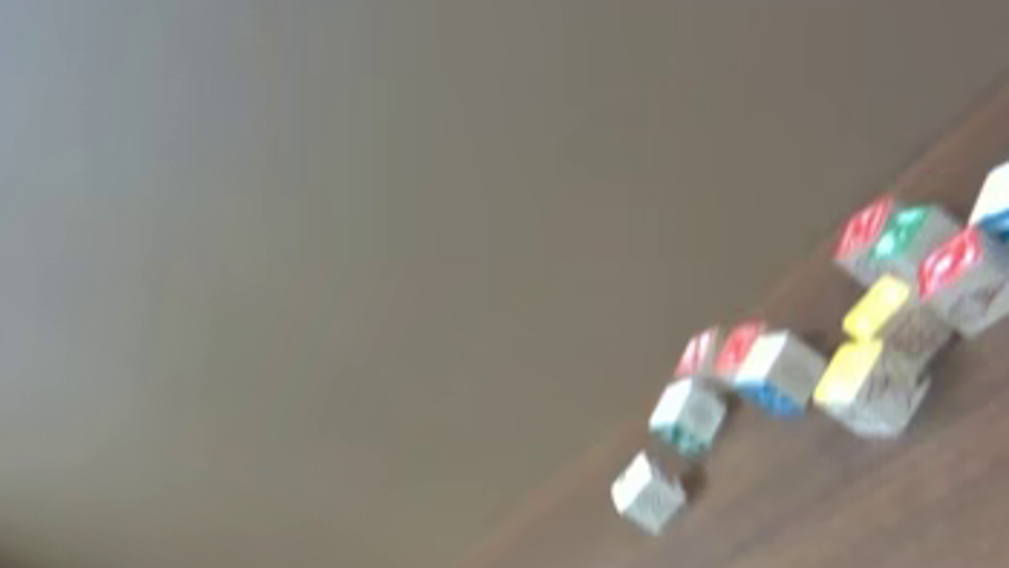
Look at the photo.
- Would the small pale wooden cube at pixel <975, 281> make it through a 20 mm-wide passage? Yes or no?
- no
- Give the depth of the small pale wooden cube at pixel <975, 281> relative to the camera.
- approximately 387 mm
